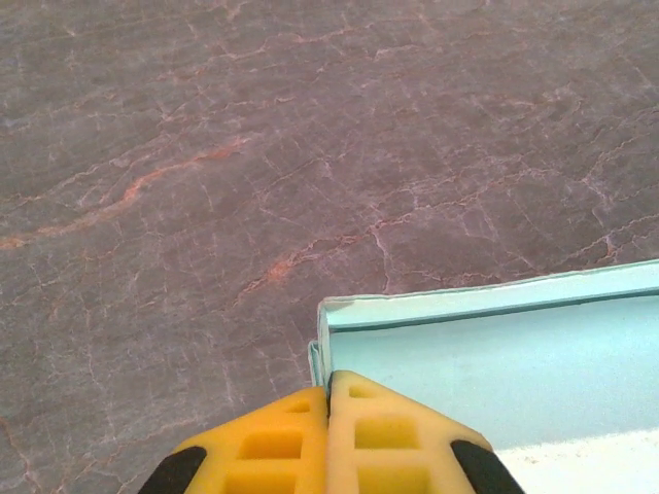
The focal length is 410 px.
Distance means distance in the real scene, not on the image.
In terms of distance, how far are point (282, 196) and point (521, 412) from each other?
175mm

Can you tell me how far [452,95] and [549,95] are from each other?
0.073m

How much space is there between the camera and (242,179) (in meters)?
0.264

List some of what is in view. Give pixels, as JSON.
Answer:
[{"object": "paper box", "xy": [495, 359]}]

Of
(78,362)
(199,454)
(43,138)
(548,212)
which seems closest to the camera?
(199,454)

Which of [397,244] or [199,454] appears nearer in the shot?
[199,454]

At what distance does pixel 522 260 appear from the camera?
0.234 metres

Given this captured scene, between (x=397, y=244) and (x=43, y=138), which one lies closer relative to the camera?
(x=397, y=244)

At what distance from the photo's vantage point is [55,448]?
0.188 meters

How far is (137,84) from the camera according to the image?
0.311 meters

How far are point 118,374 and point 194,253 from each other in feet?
0.245

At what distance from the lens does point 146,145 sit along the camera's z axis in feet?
0.918

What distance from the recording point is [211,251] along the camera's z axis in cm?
23.8

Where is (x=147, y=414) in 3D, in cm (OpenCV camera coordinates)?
(-8.6, 8.1, 19.5)

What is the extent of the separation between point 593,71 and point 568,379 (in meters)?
0.277

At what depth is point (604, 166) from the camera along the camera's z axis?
269 mm

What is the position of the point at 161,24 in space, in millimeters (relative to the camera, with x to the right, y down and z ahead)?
(-142, -195, 349)

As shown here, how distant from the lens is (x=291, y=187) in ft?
0.856
